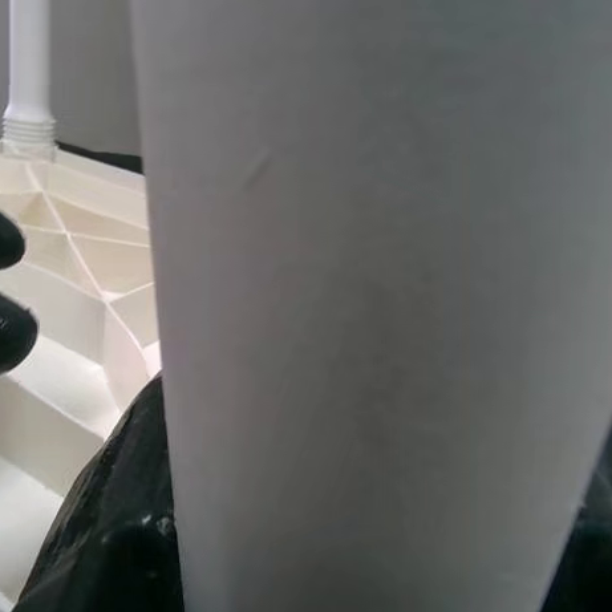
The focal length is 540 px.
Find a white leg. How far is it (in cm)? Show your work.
Pixel: (29, 125)
Opposite edges: (9, 78), (49, 78)
Span in the image = 49 - 9 = 40 px
True span ≈ 3.9 cm
Depth = focal length · true span / span in the image = 540 · 3.9 / 40 = 52.6 cm
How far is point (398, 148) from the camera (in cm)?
4.4
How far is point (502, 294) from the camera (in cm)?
4.8
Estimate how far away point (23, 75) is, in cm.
48.0
